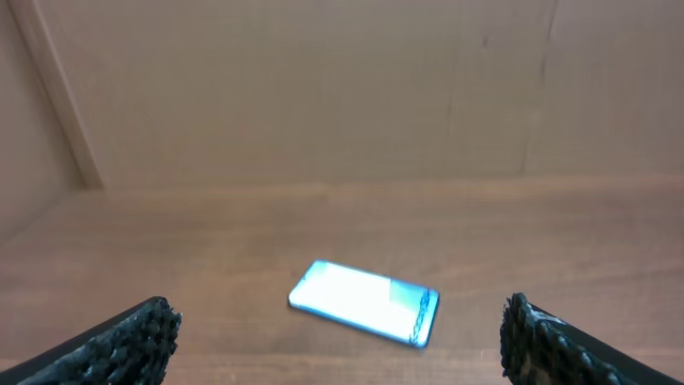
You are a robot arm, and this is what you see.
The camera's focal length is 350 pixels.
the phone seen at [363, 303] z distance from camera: 38.0 centimetres
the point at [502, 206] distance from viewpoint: 55.1 centimetres
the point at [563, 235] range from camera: 47.8 centimetres
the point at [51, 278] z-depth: 45.9 centimetres
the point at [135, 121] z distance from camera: 62.3 centimetres
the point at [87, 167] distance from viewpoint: 67.1 centimetres
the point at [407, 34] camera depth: 54.8 centimetres
